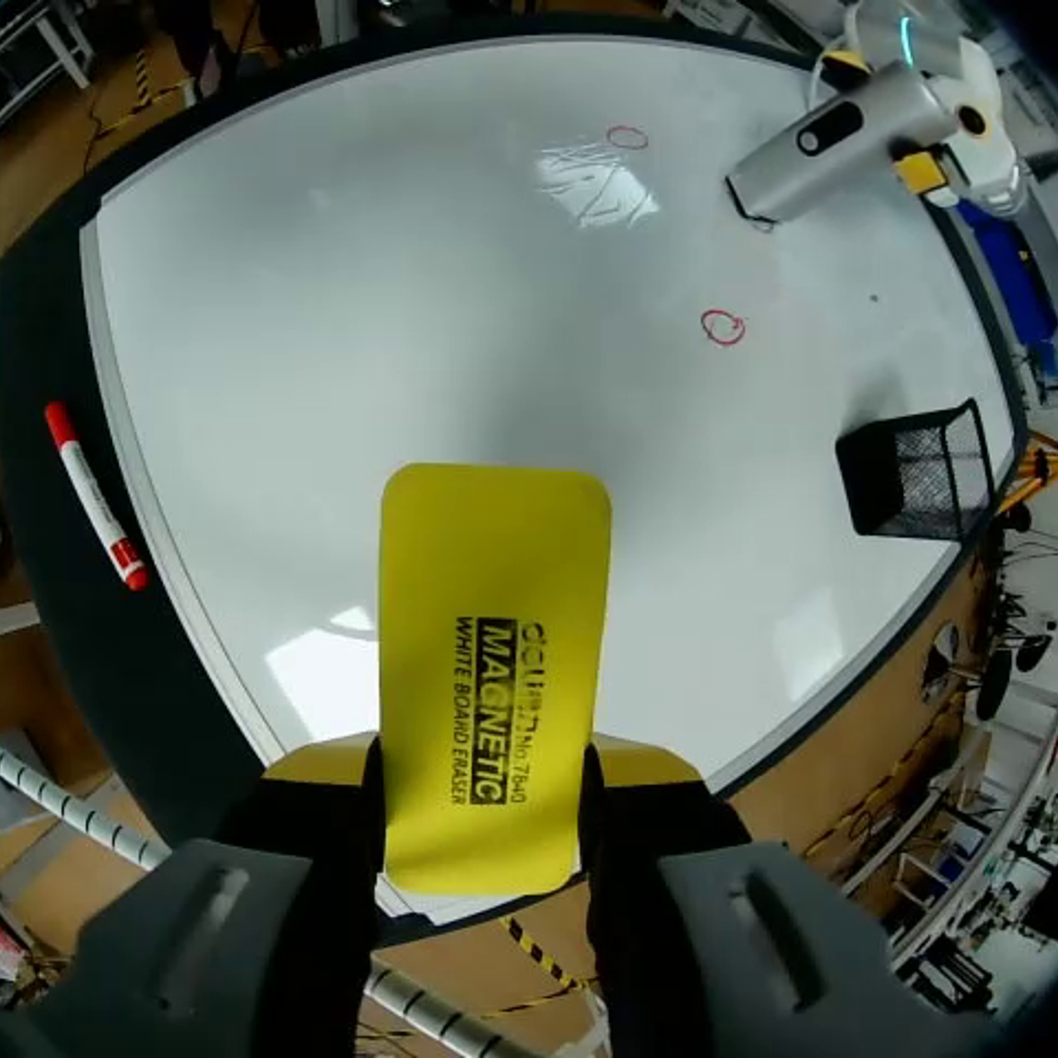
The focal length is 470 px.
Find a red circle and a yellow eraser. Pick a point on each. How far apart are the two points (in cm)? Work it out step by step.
Red circle: pixel (715, 314), depth: about 23.6 cm
Yellow eraser: pixel (494, 552), depth: about 9.5 cm
Gap across the image: about 20.0 cm
Depth gap = 23.6 - 9.5 = 14.1 cm
Total distance = sqrt(gap across the image^2 + depth gap^2) = sqrt(20.0^2 + 14.1^2) = 24.5 cm
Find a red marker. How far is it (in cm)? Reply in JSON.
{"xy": [111, 534], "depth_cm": 20.4}
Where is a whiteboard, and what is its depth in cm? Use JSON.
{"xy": [474, 252], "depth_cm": 22.2}
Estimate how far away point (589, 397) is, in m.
0.23
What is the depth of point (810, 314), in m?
0.24
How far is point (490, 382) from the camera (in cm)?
22.6
